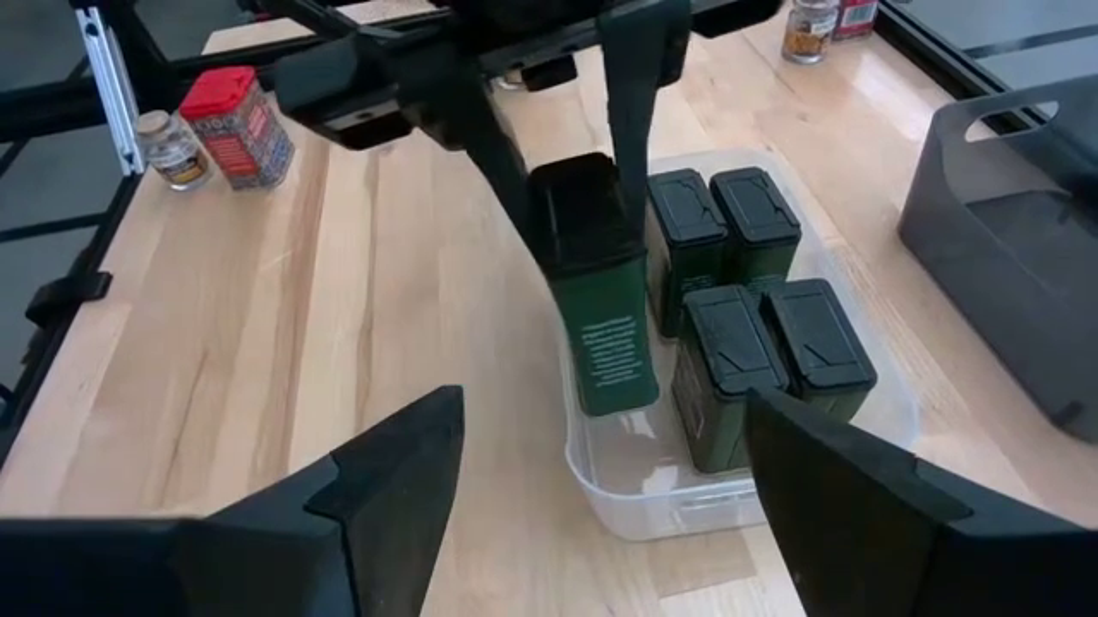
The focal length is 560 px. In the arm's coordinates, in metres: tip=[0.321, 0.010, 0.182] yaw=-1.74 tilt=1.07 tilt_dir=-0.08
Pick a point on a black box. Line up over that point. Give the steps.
Black box: pixel (594, 281)
Where the gripper would land: (642, 615)
Offset right in the image: about -0.002 m
Offset up in the image: about 0.058 m
Image right, in the arm's axes = (cos(yaw), sin(yaw)) = (cos(-1.74), sin(-1.74)) = (-0.168, -0.986)
Image up, in the arm's axes = (-sin(yaw), cos(yaw)) = (0.986, -0.168)
Move = offset right * image right + offset up * image up = -0.002 * (-0.168, -0.986) + 0.058 * (0.986, -0.168) = (0.058, -0.008) m
Target = tip + move = (0.321, 0.010) + (0.058, -0.008) = (0.379, 0.002) m
Distance to move = sqrt(0.058^2 + (-0.008)^2) = 0.059 m
Lined up before the move (within 0.02 m)? 0.059 >= 0.02, so no
